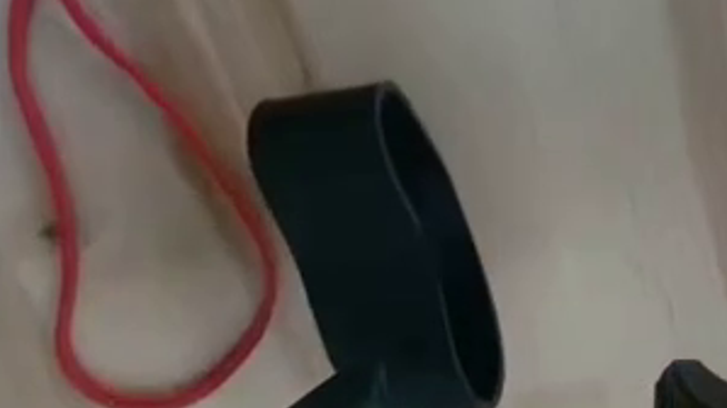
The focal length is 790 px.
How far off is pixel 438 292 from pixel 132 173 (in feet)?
0.177

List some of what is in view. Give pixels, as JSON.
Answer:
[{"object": "black ring band", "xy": [380, 251]}, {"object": "red band", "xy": [137, 151]}]

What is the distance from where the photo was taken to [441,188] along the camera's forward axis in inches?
4.92

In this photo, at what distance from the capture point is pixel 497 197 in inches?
5.30

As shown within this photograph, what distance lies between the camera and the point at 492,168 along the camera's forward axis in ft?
0.437

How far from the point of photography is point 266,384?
143mm

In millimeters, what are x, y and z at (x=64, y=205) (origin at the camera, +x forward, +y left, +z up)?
(133, 47, -1)

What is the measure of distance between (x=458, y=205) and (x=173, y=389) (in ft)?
0.200

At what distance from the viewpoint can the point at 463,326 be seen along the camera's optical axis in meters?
0.118

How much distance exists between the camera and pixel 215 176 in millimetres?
132

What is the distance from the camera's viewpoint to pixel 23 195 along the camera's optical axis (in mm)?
133

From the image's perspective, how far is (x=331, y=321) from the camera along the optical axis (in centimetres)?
11.5

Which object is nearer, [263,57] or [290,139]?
[290,139]

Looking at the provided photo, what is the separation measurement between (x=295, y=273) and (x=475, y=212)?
32mm

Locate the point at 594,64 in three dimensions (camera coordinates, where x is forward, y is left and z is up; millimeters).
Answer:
(128, -38, 23)

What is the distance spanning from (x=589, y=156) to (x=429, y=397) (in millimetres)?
49

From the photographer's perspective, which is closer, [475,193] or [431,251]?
[431,251]
